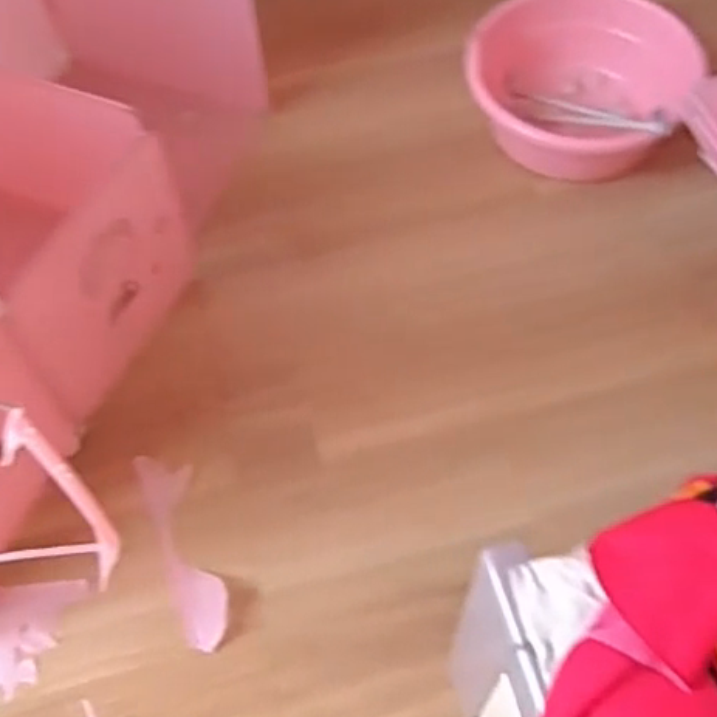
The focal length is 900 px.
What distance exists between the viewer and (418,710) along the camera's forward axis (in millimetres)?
1228

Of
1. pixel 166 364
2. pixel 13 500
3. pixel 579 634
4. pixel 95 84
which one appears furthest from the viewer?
pixel 95 84

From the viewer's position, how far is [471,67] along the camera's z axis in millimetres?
1659

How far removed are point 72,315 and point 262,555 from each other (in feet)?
1.491

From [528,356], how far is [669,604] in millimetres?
959

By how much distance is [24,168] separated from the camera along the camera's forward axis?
178.0 cm

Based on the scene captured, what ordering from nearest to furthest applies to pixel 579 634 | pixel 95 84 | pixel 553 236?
1. pixel 579 634
2. pixel 553 236
3. pixel 95 84

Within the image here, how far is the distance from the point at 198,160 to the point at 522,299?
738mm

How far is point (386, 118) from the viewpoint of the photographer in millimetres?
1817

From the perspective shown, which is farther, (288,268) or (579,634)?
(288,268)

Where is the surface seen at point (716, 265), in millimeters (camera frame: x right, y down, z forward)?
(597, -156, 1515)

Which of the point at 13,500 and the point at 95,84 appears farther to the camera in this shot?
the point at 95,84

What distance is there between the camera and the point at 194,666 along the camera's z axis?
1.253 metres

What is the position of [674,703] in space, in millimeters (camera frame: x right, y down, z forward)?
(246, 269, 721)

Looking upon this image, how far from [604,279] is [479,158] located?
0.351 m

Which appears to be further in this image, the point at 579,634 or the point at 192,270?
the point at 192,270

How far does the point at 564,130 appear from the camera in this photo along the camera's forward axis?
1714 mm

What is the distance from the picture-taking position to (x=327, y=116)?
179.2 centimetres

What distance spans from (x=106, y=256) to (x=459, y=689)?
785 millimetres

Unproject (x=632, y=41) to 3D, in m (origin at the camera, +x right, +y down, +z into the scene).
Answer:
(0.521, -0.604, 1.701)

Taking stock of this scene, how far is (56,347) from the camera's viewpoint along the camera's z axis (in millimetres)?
1341

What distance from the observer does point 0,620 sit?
128.2 centimetres

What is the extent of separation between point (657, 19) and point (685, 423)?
753mm
